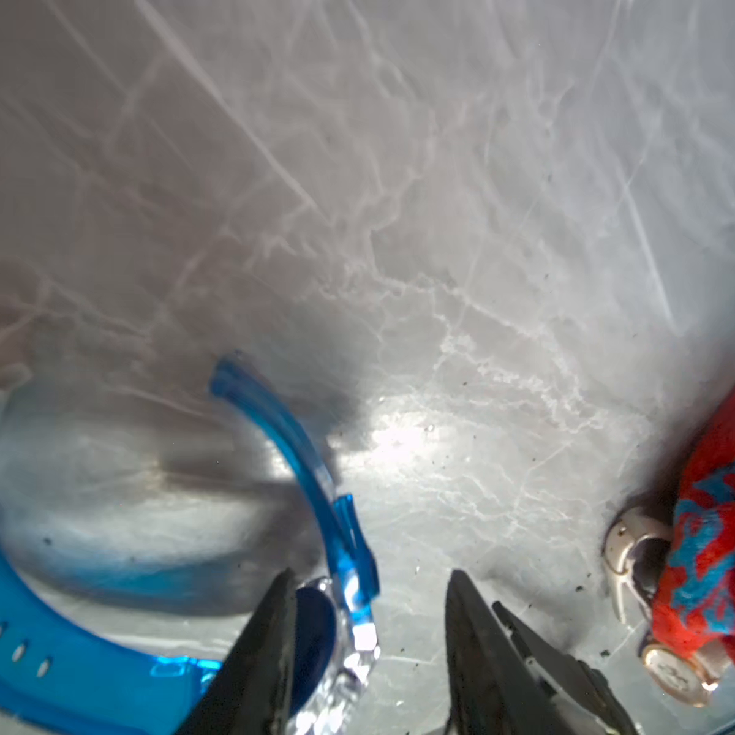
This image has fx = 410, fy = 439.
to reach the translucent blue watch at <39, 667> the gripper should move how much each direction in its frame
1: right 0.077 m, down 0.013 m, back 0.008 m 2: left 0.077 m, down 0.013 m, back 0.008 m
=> 2: left 0.077 m, down 0.013 m, back 0.008 m
